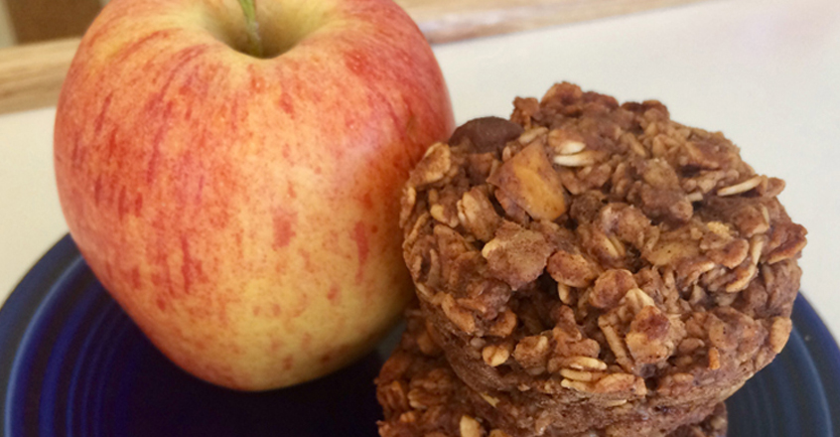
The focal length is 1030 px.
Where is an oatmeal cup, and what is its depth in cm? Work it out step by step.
Location: (600, 256)
Edge pixels: (403, 215), (793, 298)
Size in the image = √((793 - 403)² + (298 - 215)²) = 399 px
Real size ≈ 6.9 cm
Depth = focal length × real size / size in the image = 1030 × 6.9 / 399 = 17.8 cm
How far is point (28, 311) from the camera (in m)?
0.236
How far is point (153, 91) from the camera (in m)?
0.189
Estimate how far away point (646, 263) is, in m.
0.177
